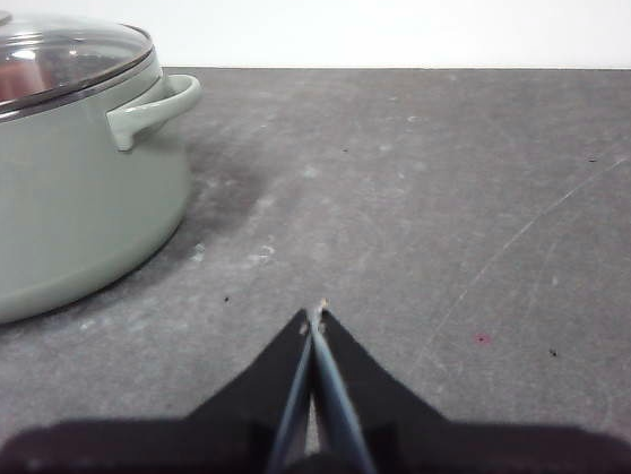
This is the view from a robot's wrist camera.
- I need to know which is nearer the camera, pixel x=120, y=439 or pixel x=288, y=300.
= pixel x=120, y=439
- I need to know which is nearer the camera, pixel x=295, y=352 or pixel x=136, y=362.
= pixel x=295, y=352
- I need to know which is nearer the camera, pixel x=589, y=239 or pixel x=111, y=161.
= pixel x=111, y=161
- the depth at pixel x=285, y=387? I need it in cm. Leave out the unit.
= 8.9
